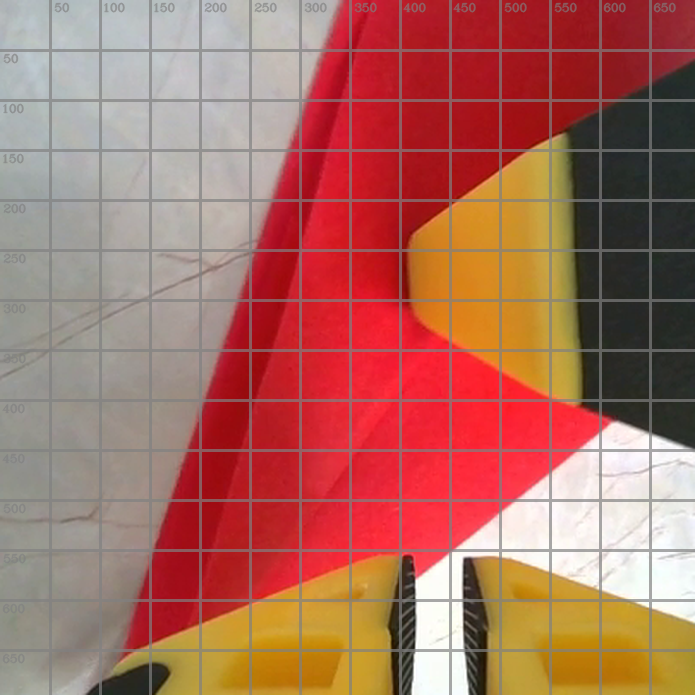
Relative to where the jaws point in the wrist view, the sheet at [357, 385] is 1.4 centimetres up.
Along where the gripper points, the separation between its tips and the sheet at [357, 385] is 3.3 centimetres.
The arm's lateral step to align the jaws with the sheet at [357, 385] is 1.4 centimetres to the left.
